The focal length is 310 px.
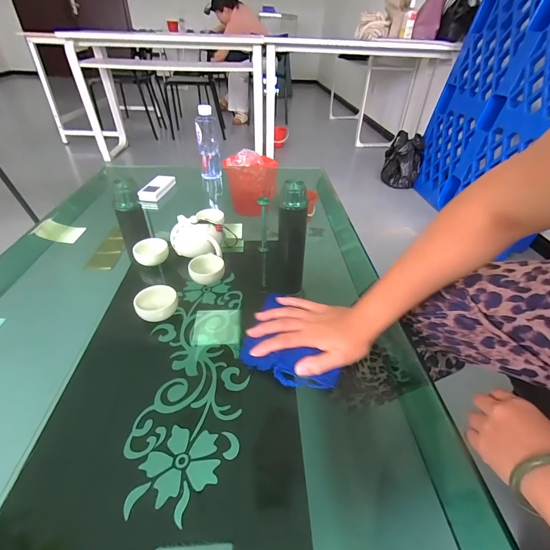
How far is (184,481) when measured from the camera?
0.420m

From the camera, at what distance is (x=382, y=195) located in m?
1.903

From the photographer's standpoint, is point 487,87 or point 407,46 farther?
point 407,46

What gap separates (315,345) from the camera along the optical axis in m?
0.384

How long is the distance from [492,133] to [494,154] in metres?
0.101

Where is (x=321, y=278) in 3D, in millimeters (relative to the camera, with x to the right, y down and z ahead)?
(178, 15, 1167)

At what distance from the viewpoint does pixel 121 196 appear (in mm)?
874

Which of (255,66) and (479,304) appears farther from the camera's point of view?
(255,66)

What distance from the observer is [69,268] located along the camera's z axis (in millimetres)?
1169

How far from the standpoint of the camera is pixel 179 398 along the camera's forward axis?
0.518 metres

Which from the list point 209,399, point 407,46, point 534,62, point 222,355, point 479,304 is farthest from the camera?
point 407,46

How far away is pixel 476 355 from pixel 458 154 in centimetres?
168.8

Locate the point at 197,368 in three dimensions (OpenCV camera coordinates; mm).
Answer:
(-143, 174, 568)

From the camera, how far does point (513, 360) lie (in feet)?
1.360

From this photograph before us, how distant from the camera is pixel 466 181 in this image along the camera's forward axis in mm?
1620

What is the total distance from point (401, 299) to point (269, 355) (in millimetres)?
173

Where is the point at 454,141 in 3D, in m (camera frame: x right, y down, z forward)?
(1.051, -0.782, 1.791)

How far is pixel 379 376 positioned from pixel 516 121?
1.455 m

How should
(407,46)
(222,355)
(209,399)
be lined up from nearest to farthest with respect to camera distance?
(209,399) → (222,355) → (407,46)

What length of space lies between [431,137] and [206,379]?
215.4cm

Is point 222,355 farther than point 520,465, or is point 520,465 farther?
point 222,355

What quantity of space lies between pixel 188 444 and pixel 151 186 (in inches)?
24.31

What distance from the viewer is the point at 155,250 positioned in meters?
0.539
